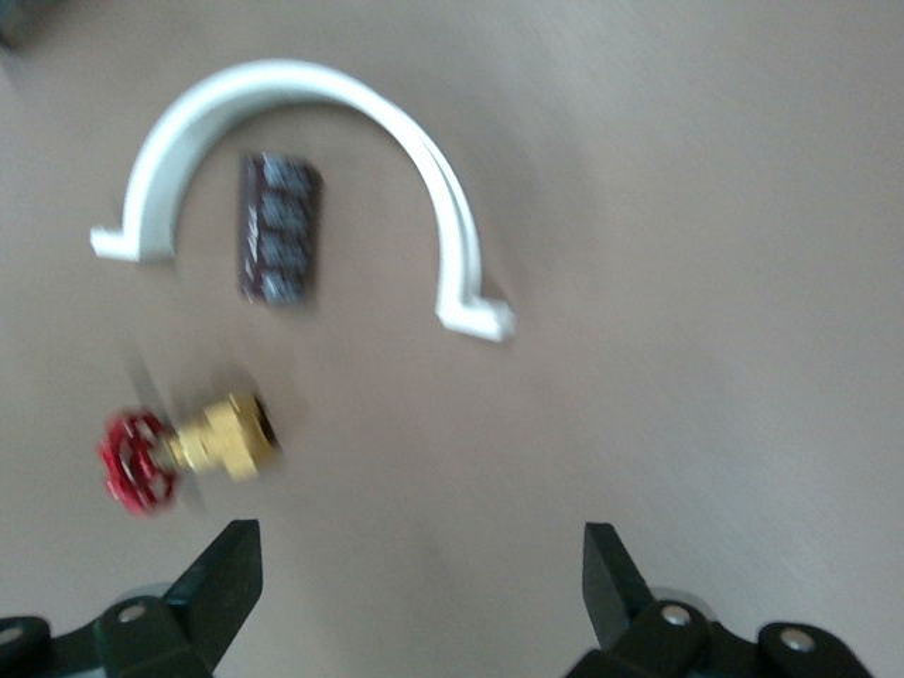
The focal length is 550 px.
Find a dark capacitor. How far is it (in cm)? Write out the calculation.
Location: (277, 229)
Opposite edges: (274, 304), (281, 156)
Size in pixels = sqrt((281 - 274)^2 + (304 - 156)^2) = 148 px
True size: about 6.2 cm
Depth = focal length * true size / size in pixels = 550 * 6.2 / 148 = 23.0 cm
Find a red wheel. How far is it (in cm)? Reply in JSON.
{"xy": [139, 462], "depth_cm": 26.8}
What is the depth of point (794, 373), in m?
0.221
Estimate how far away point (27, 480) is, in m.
0.332
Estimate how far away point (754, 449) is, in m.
0.231
